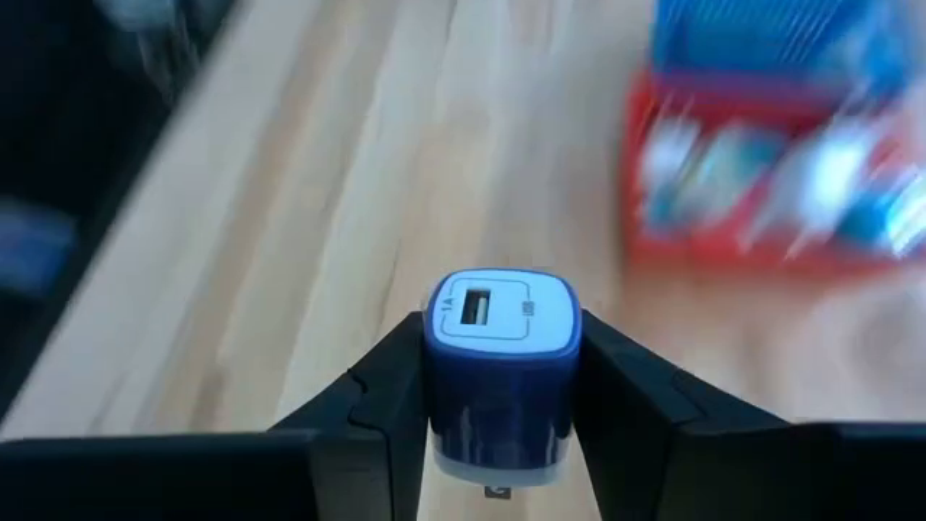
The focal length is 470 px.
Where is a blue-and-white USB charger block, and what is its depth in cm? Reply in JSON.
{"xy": [501, 371], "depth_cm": 8.5}
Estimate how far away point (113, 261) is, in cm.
29.0
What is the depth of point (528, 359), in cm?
8.4
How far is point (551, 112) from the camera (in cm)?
32.7
